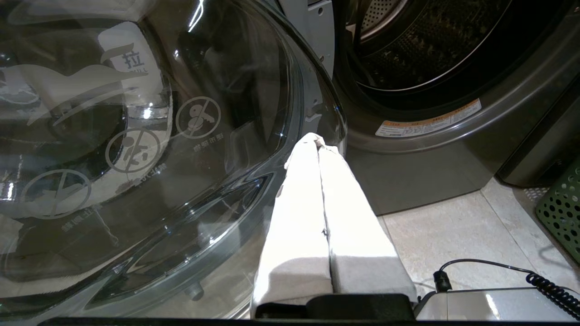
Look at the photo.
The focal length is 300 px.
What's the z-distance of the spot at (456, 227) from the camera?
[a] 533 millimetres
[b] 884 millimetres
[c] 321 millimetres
[b]
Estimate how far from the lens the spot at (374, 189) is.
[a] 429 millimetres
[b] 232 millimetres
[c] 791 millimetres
[c]
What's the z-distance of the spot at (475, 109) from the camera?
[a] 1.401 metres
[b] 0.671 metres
[b]
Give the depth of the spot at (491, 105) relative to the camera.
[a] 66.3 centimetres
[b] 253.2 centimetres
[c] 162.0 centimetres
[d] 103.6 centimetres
[a]
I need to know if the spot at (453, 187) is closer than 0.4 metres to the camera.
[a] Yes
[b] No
[b]
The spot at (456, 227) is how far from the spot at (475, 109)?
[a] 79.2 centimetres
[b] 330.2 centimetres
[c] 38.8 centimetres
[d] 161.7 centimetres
[c]
